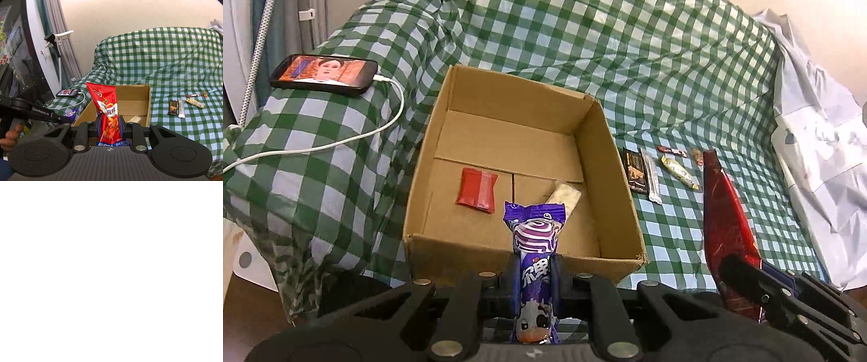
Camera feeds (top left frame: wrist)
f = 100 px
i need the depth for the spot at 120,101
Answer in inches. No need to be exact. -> 25in.
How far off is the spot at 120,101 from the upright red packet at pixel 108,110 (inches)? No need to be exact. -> roughly 20in
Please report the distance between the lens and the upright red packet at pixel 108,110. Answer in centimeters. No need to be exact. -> Looks like 13cm.
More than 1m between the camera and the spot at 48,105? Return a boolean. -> False
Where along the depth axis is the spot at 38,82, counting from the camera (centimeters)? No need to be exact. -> Maybe 134cm.
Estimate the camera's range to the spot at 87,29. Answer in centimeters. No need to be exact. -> That's 97cm.
